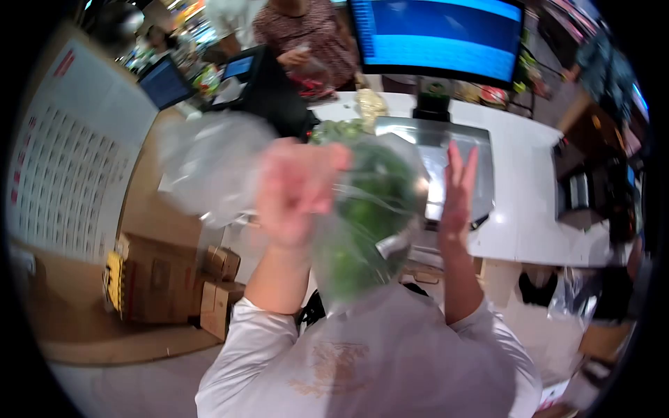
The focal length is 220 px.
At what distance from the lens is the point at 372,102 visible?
0.66 m

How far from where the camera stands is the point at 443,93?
1.627 ft

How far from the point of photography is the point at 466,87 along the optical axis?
3.241ft

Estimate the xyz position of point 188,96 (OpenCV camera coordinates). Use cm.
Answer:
(-61.1, -45.6, 67.3)

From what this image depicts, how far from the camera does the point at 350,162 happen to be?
7.06 inches

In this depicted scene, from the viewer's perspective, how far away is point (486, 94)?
900 millimetres

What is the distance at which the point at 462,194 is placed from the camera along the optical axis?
0.24 meters

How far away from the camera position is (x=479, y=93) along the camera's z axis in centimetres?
93.9

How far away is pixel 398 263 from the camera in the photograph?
0.845 ft

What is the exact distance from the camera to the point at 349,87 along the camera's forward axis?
1.12 meters

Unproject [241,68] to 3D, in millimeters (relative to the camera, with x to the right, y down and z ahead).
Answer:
(-255, -378, 473)
